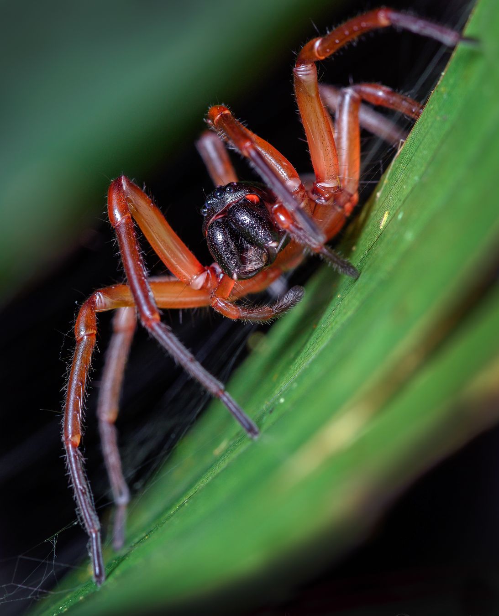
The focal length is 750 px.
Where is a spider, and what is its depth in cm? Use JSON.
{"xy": [232, 241], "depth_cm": 3.5}
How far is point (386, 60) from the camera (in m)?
0.04
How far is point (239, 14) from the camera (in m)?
0.03
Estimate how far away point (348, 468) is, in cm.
1.9
